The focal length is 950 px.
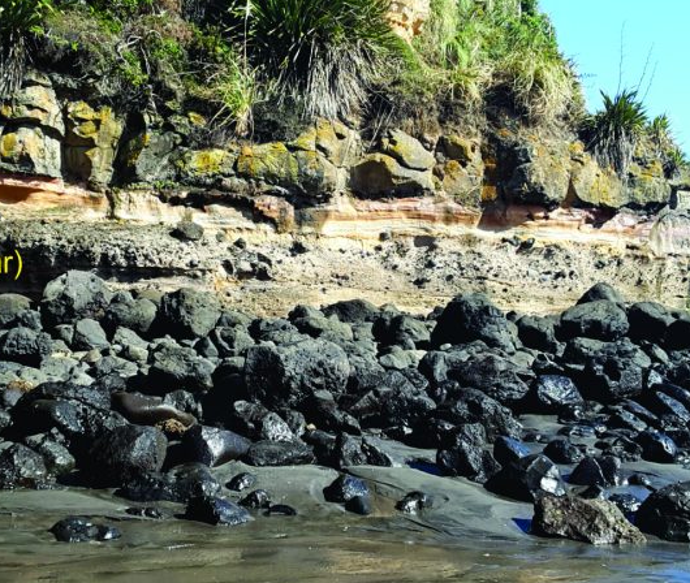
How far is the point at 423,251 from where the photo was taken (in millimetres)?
14764

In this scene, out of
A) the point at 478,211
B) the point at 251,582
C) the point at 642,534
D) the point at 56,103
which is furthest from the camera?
the point at 478,211

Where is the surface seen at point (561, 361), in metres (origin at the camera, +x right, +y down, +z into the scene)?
(2.72, 0.89, 12.04)

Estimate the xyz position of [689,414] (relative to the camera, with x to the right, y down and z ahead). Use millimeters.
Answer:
(3485, 1258, 9711)

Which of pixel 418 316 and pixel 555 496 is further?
pixel 418 316

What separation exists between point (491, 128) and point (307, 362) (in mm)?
8546

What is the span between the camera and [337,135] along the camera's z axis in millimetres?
14258

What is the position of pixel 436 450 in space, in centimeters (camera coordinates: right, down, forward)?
(76, 133, 786)

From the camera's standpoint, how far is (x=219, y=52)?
1370 cm

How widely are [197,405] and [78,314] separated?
370 cm

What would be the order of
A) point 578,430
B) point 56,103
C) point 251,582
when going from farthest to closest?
point 56,103 → point 578,430 → point 251,582

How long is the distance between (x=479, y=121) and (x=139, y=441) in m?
10.5

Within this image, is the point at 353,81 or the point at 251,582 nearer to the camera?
the point at 251,582

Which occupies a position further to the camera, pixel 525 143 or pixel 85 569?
pixel 525 143

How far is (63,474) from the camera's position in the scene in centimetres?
669

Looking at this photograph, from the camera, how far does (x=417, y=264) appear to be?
14649mm

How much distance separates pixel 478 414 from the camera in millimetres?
8400

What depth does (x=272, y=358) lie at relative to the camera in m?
8.32

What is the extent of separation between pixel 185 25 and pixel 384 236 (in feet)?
13.9

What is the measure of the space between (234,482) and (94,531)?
1320mm

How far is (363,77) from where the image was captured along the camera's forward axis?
1461cm

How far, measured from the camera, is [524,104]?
16096 millimetres

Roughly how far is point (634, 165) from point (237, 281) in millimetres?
8188
